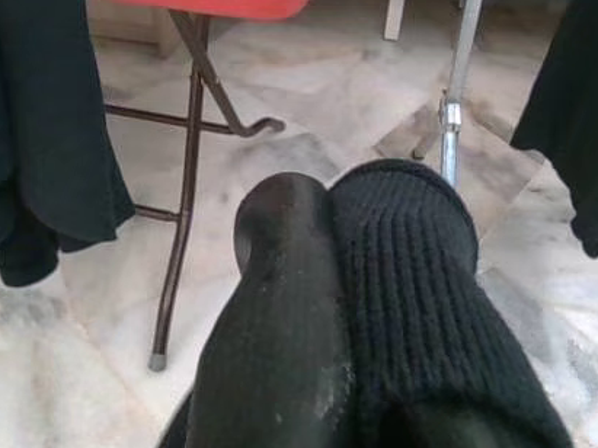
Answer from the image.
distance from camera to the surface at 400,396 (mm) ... 90
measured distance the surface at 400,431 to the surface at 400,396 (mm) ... 5
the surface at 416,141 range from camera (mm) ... 1287
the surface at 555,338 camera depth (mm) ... 976
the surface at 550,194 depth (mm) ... 1194
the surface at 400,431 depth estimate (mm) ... 88
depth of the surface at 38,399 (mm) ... 876
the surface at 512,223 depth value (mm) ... 1138
